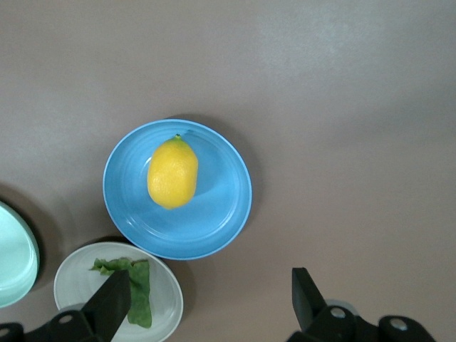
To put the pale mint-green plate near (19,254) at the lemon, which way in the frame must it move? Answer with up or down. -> up
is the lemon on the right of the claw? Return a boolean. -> false
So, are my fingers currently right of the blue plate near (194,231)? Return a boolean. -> true
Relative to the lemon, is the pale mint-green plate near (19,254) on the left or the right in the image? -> left
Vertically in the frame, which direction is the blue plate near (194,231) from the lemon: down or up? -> down
